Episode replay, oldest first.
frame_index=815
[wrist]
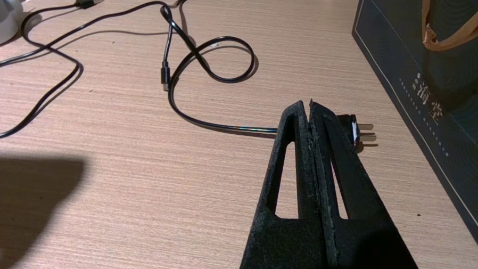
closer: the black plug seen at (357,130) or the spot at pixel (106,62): the black plug seen at (357,130)
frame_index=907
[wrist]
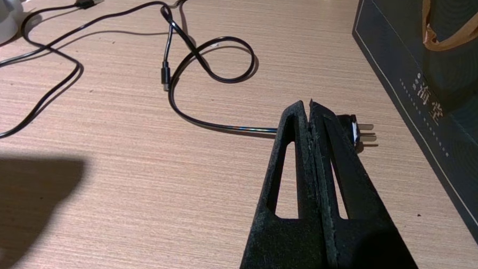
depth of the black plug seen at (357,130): 28 cm
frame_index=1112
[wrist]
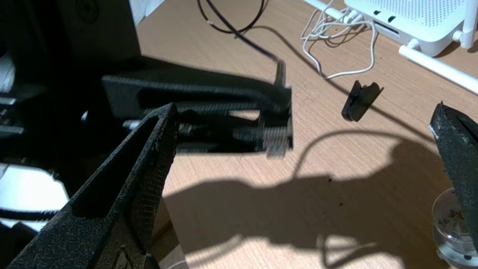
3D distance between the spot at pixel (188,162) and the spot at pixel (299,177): 21 cm
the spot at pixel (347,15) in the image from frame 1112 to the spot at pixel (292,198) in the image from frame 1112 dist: 30 cm
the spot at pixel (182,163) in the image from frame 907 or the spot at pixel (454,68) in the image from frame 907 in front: the spot at pixel (454,68) in the image from frame 907
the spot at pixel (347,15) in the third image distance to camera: 52 cm
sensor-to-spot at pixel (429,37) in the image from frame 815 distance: 23 cm
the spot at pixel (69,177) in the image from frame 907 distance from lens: 29 cm
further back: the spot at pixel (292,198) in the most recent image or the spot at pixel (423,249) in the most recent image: the spot at pixel (292,198) in the most recent image
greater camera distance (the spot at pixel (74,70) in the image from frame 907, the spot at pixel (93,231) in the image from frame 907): the spot at pixel (74,70) in the image from frame 907
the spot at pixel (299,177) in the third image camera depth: 44 cm
